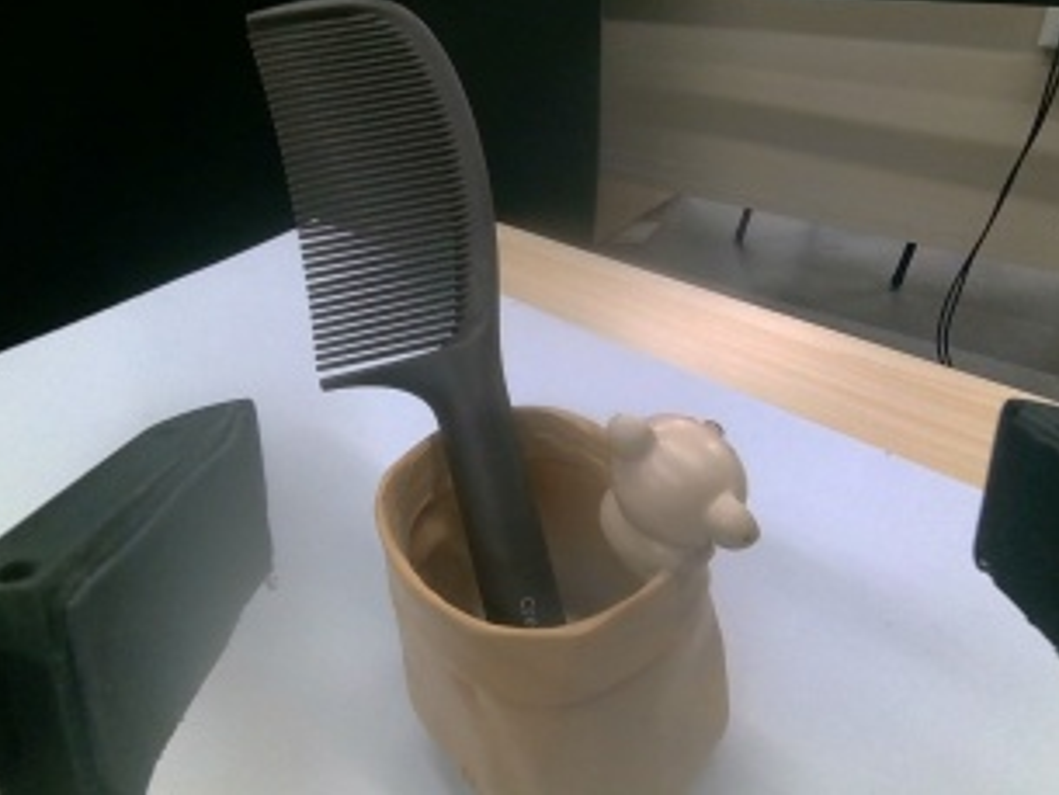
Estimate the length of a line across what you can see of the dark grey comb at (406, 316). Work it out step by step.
Real size ≈ 4.6 cm
Edge pixels: (318, 335), (498, 298)
Size in the image = √((498 − 318)² + (335 − 298)²) = 184 px
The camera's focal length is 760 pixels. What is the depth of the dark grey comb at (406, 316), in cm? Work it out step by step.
Depth = focal length × real size / size in the image = 760 × 4.6 / 184 = 19.0 cm
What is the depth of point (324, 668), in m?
0.23
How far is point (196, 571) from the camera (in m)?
0.07
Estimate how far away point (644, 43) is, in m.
1.53
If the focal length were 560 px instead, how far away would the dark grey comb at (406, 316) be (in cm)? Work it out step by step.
Depth = focal length × real size / size in the image = 560 × 4.6 / 184 = 14.0 cm
